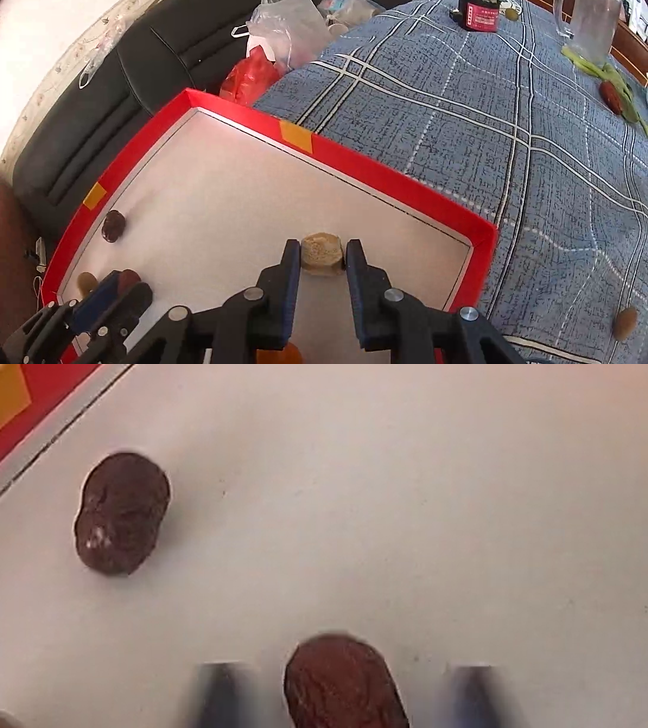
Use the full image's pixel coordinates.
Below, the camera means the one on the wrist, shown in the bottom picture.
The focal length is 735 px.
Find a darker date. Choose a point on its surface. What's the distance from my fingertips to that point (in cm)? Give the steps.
Where the fingertips would meet: at (348, 688), depth ≈ 13.1 cm
Darker date: at (122, 513), depth ≈ 13.9 cm
Forward = object depth - fingertip depth = 13.9 - 13.1 = 0.8 cm
Right of the fingertips ≈ -4.4 cm
Down from the fingertips ≈ -3.1 cm
Distance = sqrt(forward^2 + right^2 + down^2) = sqrt(0.8^2 + (-4.4)^2 + (-3.1)^2) = 5.4 cm
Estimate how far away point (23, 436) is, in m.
0.16
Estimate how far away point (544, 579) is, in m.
0.15
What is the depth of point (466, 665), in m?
0.14
